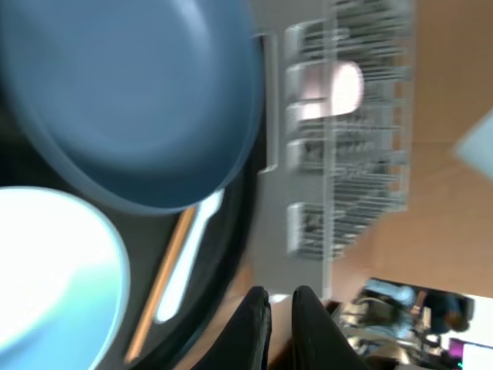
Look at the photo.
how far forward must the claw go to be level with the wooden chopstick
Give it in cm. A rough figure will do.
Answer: 17 centimetres
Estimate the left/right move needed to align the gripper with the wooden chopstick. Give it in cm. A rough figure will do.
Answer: Left 9 centimetres
